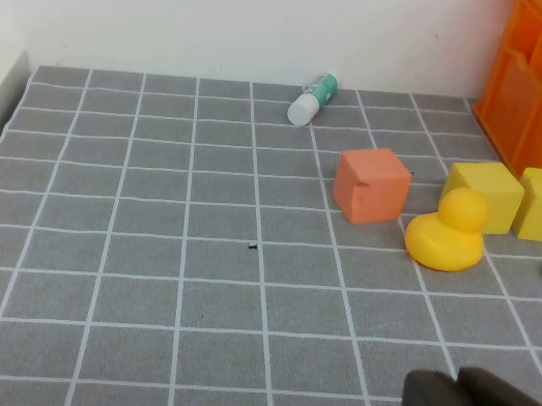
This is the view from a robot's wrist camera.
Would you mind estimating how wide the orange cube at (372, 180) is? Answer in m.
It's about 0.057m across.
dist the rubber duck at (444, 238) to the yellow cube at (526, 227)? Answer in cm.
Just about 7.9cm.
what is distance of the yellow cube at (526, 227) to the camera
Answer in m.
Roughly 0.456m from the viewpoint.
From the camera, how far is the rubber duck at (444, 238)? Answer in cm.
42.3cm from the camera.
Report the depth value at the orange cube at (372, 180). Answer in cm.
45.2cm or so.
